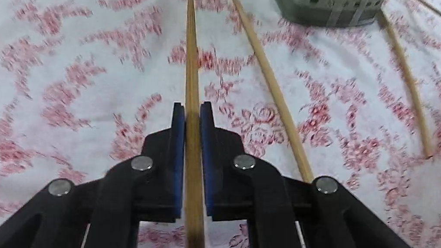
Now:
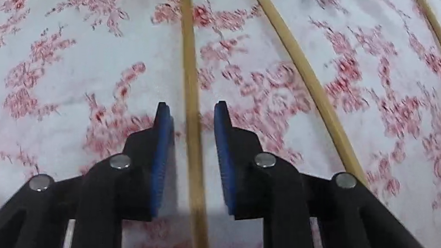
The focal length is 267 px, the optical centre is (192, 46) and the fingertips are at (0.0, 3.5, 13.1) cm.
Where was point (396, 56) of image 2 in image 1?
[365, 104]
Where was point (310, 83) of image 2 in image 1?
[286, 122]
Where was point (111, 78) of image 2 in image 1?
[134, 103]
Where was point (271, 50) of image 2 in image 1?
[259, 93]
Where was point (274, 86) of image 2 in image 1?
[258, 121]
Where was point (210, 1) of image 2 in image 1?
[216, 48]
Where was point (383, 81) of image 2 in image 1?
[348, 124]
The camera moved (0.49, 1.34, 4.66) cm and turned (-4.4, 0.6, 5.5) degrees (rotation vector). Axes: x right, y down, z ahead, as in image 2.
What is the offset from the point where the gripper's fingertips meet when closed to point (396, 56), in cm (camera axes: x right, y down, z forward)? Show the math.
In image 1: (365, 104)
Lens distortion: too large to triangulate
Depth ≈ 15.0 cm
Right of the camera ≈ 14.6 cm
Down from the camera ≈ 0.8 cm
Offset = (right, down, depth) - fingertips = (14.6, 0.8, 15.0) - (0.0, 3.5, 13.1) = (14.6, -2.7, 1.9) cm
Between the fingers? no
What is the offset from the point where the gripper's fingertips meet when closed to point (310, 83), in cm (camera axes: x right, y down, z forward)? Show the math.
In image 1: (286, 122)
Lens distortion: significant, but it mostly cancels in the depth
Without the rotation = (286, 122) rotated by (4.4, -0.6, -5.5) degrees = (287, 91)
Parallax in x = 287 - 310 = -23 px
Pixels from centre = 287 - 192 = 95 px
Depth = (focal length · move right - pixels from centre · move ahead) / parallax = (267 · 0.49 - 95 · 4.66) / (-23) = (130.83 - 442.7) / (-23) = -311.87 / (-23) = 13.6 cm
Right of the camera ≈ 6.5 cm
Down from the camera ≈ 2.1 cm
Offset = (right, down, depth) - fingertips = (6.5, 2.1, 13.6) - (0.0, 3.5, 13.1) = (6.5, -1.4, 0.5) cm
Between the fingers? no
